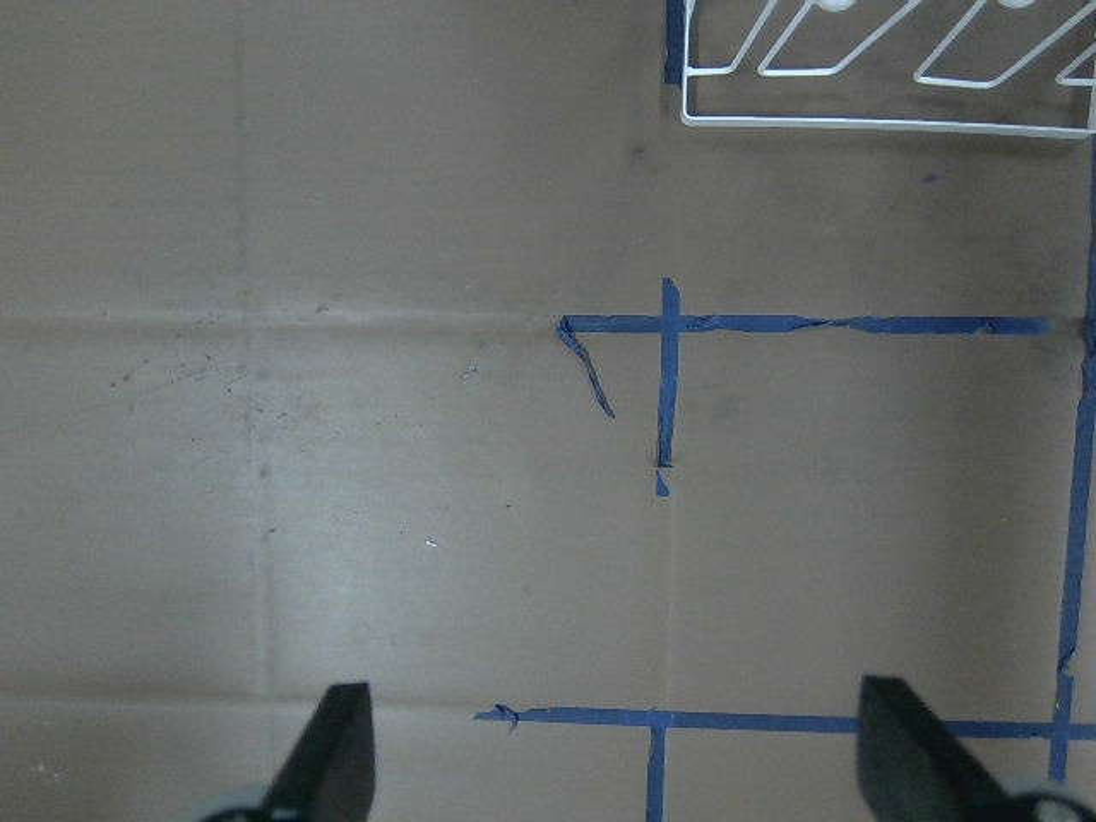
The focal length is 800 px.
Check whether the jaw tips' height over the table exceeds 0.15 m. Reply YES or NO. YES
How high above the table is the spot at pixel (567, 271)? 0.000 m
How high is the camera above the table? 0.469 m
